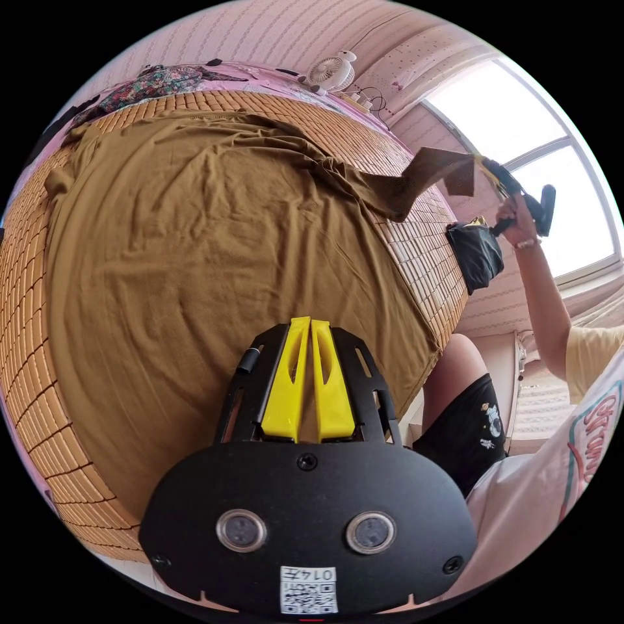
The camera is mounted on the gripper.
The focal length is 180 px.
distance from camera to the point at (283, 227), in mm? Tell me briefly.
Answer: The point at (283, 227) lies at roughly 218 mm from the camera.
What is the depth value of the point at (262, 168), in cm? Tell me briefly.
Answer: The z-distance from the camera to the point at (262, 168) is 22.8 cm.
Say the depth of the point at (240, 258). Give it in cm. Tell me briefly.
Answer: Measured from the camera, the point at (240, 258) is 18.4 cm away.
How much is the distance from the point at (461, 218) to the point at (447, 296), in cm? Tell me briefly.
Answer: Going straight from the point at (461, 218) to the point at (447, 296) covers 153.1 cm.
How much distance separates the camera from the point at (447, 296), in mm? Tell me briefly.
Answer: The point at (447, 296) has a depth from the camera of 438 mm.
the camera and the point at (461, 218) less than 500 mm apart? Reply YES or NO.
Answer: NO
